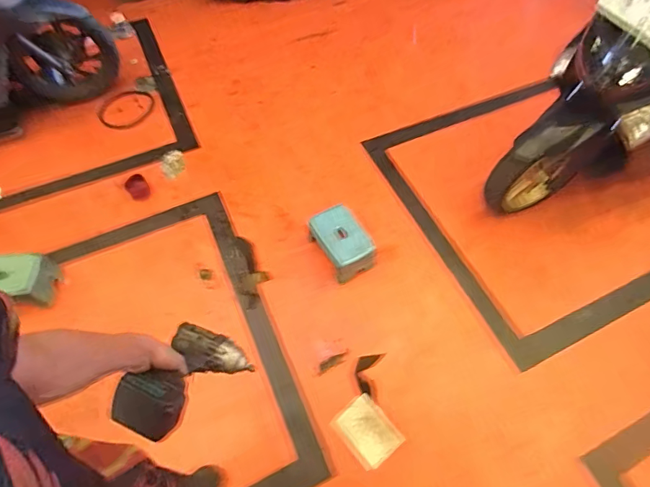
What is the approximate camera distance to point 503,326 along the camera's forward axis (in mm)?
1603

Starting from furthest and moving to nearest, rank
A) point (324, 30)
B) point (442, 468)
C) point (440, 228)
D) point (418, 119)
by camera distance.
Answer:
point (324, 30), point (418, 119), point (440, 228), point (442, 468)

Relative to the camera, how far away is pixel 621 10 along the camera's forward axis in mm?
1111

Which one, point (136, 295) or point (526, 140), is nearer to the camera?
point (526, 140)

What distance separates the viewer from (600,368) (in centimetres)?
140.0

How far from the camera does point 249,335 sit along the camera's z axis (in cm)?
156.3

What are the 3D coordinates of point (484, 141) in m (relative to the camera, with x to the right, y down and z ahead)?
(0.785, -0.503, 1.946)

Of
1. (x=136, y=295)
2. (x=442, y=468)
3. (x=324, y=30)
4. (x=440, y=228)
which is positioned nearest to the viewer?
(x=442, y=468)

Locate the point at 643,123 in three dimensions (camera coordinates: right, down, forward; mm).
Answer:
(998, -376, 1216)

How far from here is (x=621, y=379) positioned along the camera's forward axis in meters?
1.362

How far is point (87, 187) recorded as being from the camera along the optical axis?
1916mm

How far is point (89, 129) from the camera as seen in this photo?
2103 millimetres

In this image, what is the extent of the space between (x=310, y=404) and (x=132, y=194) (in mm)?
1223

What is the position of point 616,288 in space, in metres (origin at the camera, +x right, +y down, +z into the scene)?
(1.200, 0.185, 1.604)

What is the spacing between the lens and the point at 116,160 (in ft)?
6.583

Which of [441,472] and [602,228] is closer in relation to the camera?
[441,472]

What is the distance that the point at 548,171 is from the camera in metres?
1.611

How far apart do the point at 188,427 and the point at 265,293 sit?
21.25 inches

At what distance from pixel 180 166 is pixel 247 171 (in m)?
0.328

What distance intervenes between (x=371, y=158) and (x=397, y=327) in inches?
35.39

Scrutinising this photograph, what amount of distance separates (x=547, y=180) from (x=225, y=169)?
1.459m

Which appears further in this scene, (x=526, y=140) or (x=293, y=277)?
(x=293, y=277)

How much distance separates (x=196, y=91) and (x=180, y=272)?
111.7 cm
